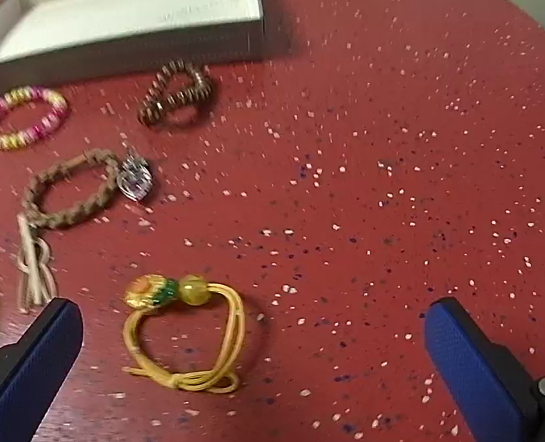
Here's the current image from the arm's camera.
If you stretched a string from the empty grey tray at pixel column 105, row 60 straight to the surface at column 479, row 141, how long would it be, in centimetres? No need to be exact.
27 centimetres
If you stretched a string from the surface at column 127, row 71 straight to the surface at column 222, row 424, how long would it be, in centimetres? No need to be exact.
25 centimetres
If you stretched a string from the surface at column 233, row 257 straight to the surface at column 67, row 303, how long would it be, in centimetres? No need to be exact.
10 centimetres
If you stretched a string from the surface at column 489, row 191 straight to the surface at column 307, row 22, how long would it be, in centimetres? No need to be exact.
22 centimetres
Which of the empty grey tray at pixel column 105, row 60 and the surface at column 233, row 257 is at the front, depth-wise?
the surface at column 233, row 257
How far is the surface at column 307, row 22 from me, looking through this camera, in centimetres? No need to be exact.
33 centimetres
